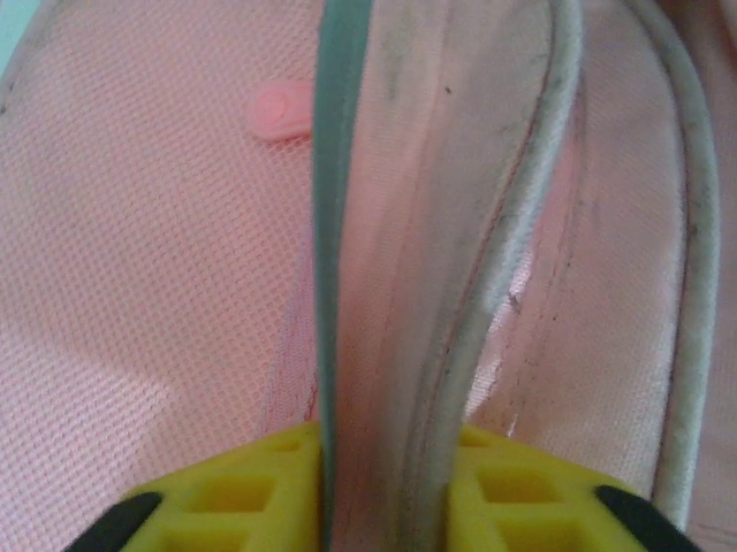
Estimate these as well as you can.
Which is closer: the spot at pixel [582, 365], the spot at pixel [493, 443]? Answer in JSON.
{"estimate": "spot at pixel [493, 443]"}
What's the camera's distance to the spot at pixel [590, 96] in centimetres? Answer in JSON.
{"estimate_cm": 12.0}
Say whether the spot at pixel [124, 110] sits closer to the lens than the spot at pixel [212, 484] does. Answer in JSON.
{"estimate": false}
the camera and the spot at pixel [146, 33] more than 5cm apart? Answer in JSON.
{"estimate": true}
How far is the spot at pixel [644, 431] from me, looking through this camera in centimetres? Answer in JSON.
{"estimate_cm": 9.6}
